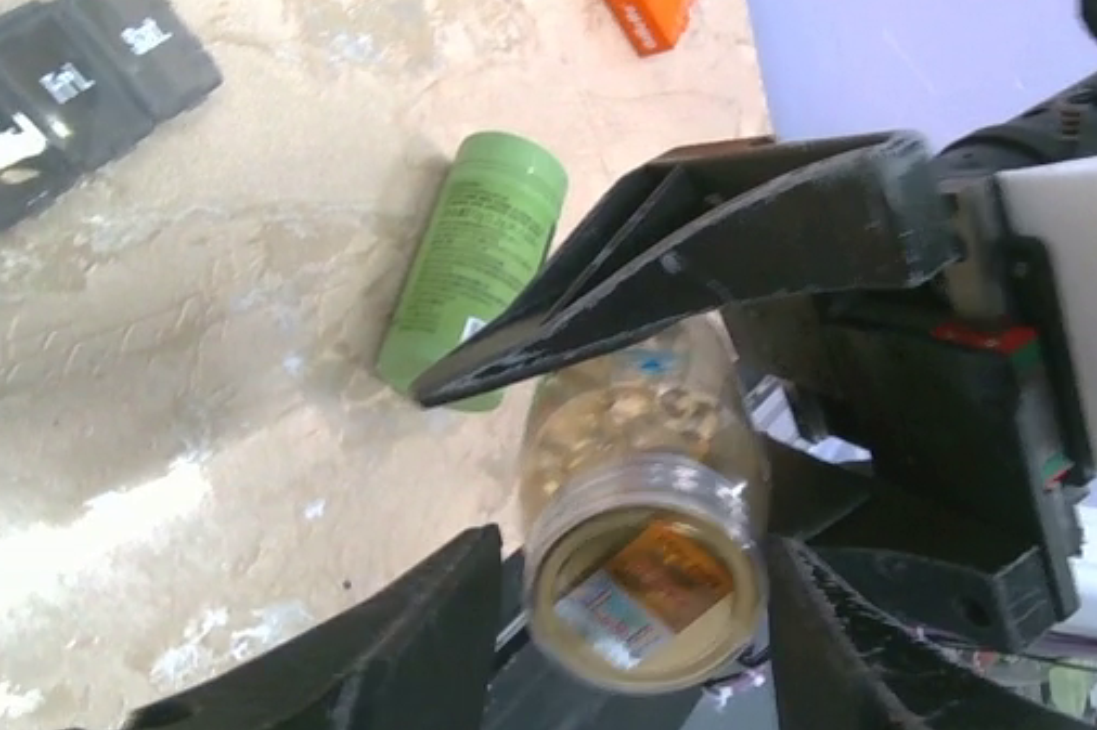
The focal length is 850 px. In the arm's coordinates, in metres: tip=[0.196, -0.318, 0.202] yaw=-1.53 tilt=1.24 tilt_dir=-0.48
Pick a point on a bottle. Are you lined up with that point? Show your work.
Bottle: at (642, 460)
Going straight down, the gripper lands at: (630, 547)
Gap right in the picture: about -0.006 m
Gap up in the picture: about 0.014 m
Picture right, in the arm's axes = (cos(yaw), sin(yaw)) = (cos(-1.53), sin(-1.53)) = (0.041, -0.999)
Picture up, in the arm's axes = (-sin(yaw), cos(yaw)) = (0.999, 0.041)
Move = gap right * picture right + gap up * picture up = -0.006 * (0.041, -0.999) + 0.014 * (0.999, 0.041) = (0.014, 0.007) m
Target = tip + move = (0.196, -0.318) + (0.014, 0.007) = (0.210, -0.311) m
Length of the move = sqrt(0.014^2 + 0.007^2) = 0.016 m
Lined up (within 0.02 m)? 0.016 < 0.02, so yes
